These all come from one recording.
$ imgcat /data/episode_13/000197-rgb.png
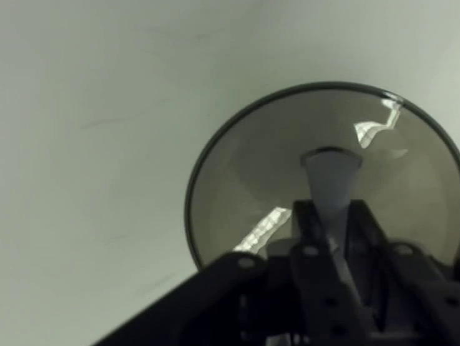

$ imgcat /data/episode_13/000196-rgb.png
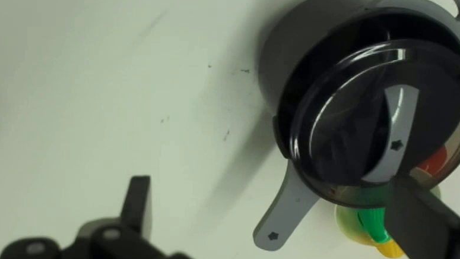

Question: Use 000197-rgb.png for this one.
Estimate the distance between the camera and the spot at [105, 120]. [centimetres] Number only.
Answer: 26.5

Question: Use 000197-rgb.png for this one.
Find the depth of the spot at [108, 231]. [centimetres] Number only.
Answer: 28.8

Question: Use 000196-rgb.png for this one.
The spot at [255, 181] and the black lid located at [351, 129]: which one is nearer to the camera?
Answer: black lid located at [351, 129]

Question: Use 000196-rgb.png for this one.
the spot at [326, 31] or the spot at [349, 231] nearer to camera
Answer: spot at [326, 31]

